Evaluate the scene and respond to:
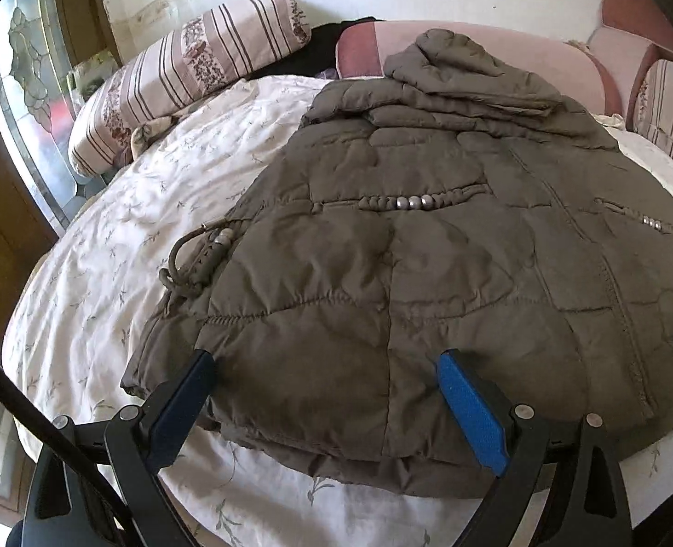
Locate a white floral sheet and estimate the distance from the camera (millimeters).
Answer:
(112,250), 256 millimeters

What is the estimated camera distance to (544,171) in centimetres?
20.5

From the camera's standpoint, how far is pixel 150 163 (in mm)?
488

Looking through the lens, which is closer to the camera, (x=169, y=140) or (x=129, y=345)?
(x=129, y=345)

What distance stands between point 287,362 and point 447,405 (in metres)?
0.067

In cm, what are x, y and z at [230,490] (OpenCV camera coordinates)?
(-4.8, 10.1, 9.6)

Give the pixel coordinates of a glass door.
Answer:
(25, 80)

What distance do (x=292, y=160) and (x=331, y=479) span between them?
0.791 feet

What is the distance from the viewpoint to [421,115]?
0.282 meters

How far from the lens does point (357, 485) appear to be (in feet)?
0.317

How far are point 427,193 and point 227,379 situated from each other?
17.9cm

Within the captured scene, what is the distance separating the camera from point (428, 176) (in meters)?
0.212

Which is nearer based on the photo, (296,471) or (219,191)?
(296,471)

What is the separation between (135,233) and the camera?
258 millimetres

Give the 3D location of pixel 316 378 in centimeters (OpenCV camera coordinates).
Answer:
(-0.8, 4.2, 10.8)

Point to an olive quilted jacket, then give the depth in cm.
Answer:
(420,264), 14.7 cm

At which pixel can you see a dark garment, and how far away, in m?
(290, 56), 0.574 m

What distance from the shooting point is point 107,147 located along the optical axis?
54.4cm

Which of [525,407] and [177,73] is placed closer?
[525,407]

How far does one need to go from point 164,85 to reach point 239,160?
0.467 meters

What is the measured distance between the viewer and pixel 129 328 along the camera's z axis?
0.539 feet
